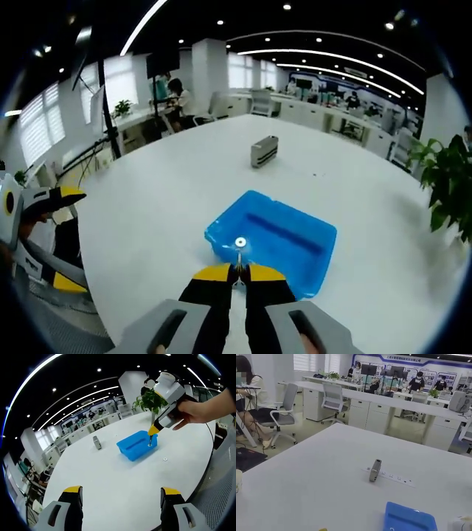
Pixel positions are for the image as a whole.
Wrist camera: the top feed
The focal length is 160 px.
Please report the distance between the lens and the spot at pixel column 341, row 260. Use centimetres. 20.8 cm.
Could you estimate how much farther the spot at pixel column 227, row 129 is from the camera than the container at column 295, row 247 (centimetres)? 50.7 cm.
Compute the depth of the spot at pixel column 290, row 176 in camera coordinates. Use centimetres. 41.1 cm.
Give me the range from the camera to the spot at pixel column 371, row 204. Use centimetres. 31.3 cm.
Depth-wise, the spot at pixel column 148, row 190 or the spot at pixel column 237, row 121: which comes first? The spot at pixel column 148, row 190.
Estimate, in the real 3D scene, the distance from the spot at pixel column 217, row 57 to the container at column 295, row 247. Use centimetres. 473.5 cm.
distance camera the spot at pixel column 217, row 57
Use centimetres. 312.3 cm.
